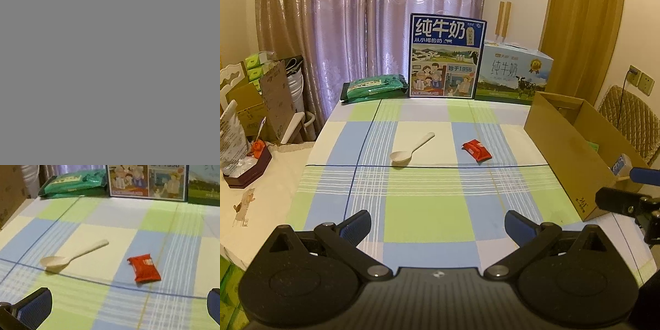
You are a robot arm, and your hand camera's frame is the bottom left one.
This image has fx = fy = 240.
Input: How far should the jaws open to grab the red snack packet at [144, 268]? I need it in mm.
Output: 39 mm
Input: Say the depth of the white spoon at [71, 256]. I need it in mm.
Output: 482 mm
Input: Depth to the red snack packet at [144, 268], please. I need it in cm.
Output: 42.4 cm
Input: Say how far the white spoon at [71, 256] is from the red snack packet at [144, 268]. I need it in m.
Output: 0.158 m
